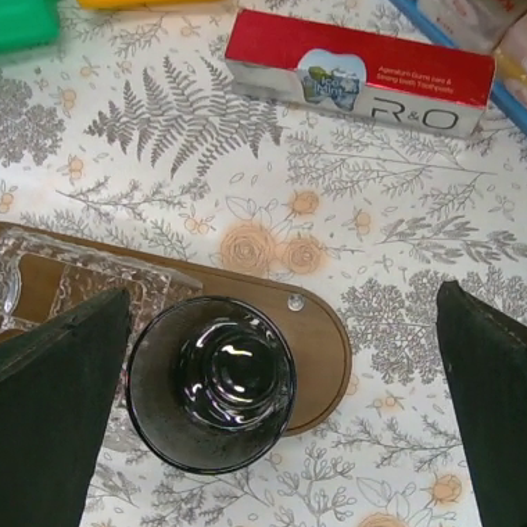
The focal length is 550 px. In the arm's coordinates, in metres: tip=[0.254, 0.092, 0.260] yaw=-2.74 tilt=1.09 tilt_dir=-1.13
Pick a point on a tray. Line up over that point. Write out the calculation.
Tray: pixel (312, 330)
Going straight down, the gripper lands at: (314, 327)
Error right in the image ~ -0.001 m
Error up in the image ~ -0.003 m
Image right, in the arm's axes = (cos(yaw), sin(yaw)) = (cos(-2.74), sin(-2.74)) = (-0.920, -0.391)
Image up, in the arm's axes = (-sin(yaw), cos(yaw)) = (0.391, -0.920)
Move = error right * image right + error up * image up = -0.001 * (-0.920, -0.391) + (-0.003) * (0.391, -0.920) = (0.000, 0.003) m
Target = tip + move = (0.254, 0.092) + (0.000, 0.003) = (0.254, 0.095) m
Distance to move = sqrt(0.000**2 + 0.003**2) = 0.003 m
Already lined up (within 0.02 m)? 0.003 < 0.02, so yes
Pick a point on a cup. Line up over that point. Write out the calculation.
Cup: pixel (211, 372)
Going straight down, the gripper lands at: (314, 327)
Error right in the image ~ -0.055 m
Error up in the image ~ -0.027 m
Image right, in the arm's axes = (cos(yaw), sin(yaw)) = (cos(-2.74), sin(-2.74)) = (-0.920, -0.391)
Image up, in the arm's axes = (-sin(yaw), cos(yaw)) = (0.391, -0.920)
Move = error right * image right + error up * image up = -0.055 * (-0.920, -0.391) + (-0.027) * (0.391, -0.920) = (0.040, 0.046) m
Target = tip + move = (0.254, 0.092) + (0.040, 0.046) = (0.294, 0.138) m
Distance to move = sqrt(0.040**2 + 0.046**2) = 0.061 m
Already lined up (within 0.02 m)? 0.061 >= 0.02, so no
